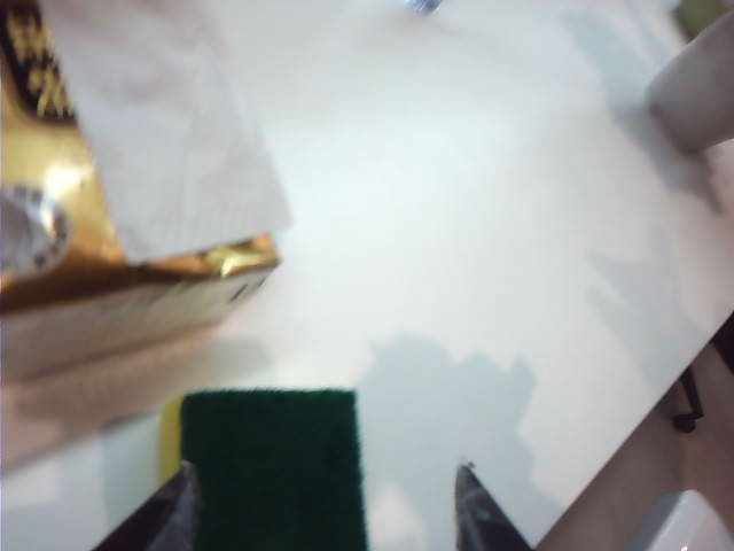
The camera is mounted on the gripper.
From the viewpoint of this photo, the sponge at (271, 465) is 179 mm away.
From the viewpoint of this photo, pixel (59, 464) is 166 mm away.
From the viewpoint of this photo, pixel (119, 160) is 151 mm away.
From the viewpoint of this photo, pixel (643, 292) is 463 mm away.
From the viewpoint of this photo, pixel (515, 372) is 317 mm away.
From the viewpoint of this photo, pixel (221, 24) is 282 mm away.
